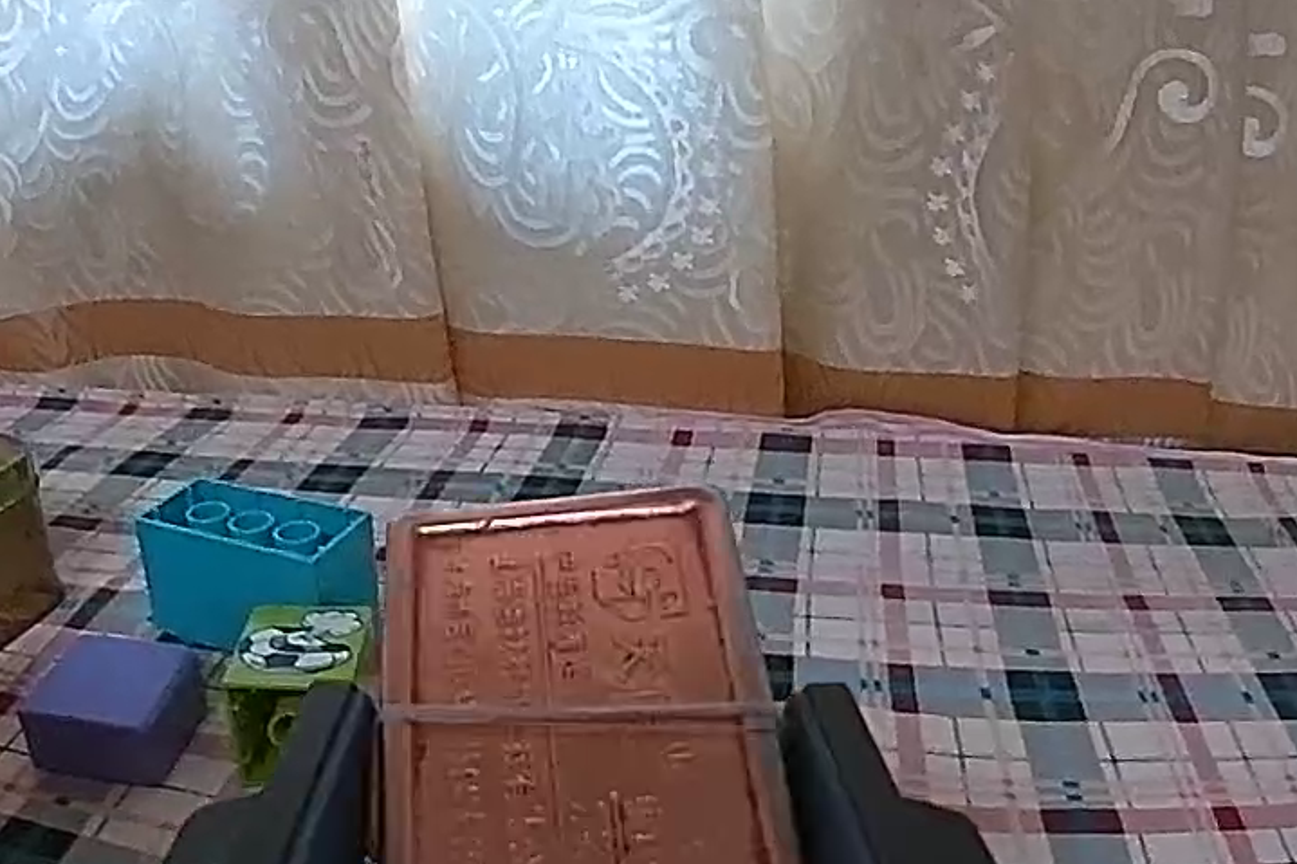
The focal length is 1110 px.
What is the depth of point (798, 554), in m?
0.365
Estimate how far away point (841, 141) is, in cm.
42.6
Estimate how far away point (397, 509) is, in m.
0.397
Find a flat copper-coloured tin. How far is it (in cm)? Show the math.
Position in the image: (594, 803)
Endpoints: (380, 828), (789, 798)
Size in pixels = √((789 - 380)² + (828 - 798)²) = 410 px
True size ≈ 4.0 cm
Depth = focal length · true size / size in pixels = 1110 · 4.0 / 410 = 10.8 cm
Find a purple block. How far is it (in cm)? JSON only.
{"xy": [110, 702], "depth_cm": 25.5}
